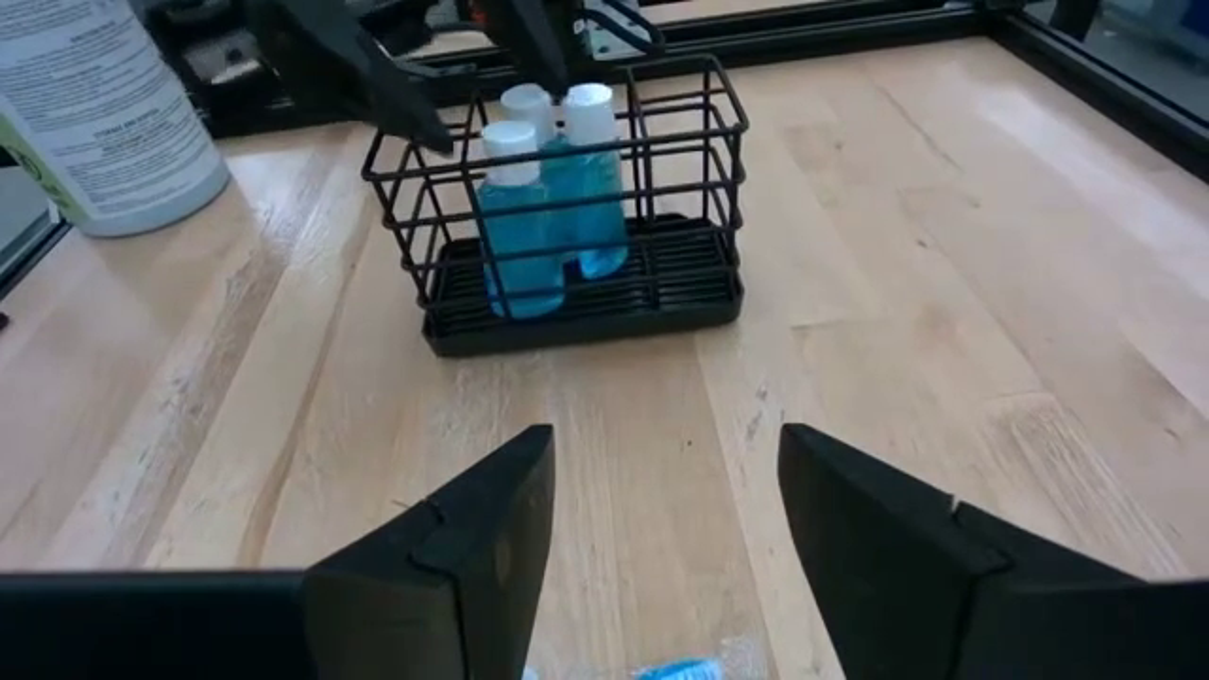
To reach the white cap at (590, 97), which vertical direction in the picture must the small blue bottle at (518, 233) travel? up
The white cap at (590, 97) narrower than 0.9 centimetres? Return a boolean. false
